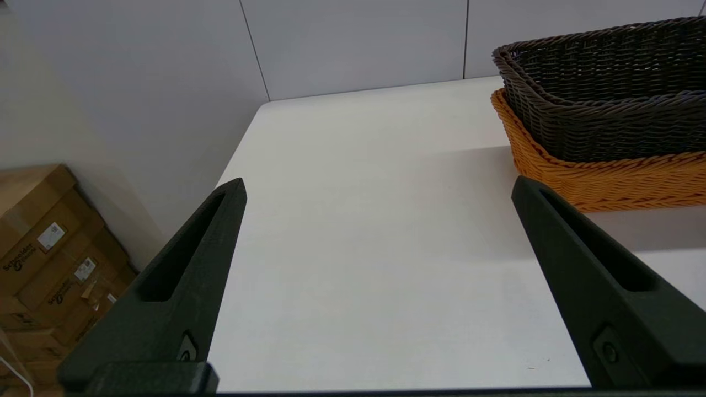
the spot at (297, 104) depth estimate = 69.2 centimetres
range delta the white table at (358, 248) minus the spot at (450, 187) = -6.3 centimetres
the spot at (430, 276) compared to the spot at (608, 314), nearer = the spot at (608, 314)
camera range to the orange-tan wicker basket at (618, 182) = 33.5 centimetres
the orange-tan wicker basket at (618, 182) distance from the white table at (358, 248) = 26.3 centimetres
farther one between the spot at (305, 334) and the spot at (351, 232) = the spot at (351, 232)
